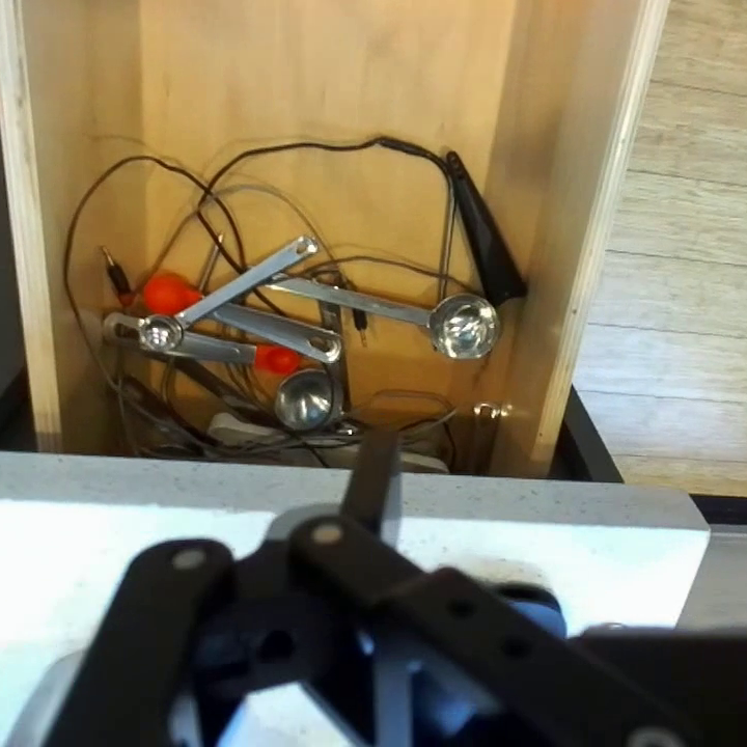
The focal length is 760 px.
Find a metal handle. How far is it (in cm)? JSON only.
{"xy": [301, 247], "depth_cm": 43.5}
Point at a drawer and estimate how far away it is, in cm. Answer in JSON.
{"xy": [503, 81], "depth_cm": 40.8}
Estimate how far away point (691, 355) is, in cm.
141.1
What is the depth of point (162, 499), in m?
0.332
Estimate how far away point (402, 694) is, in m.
0.098
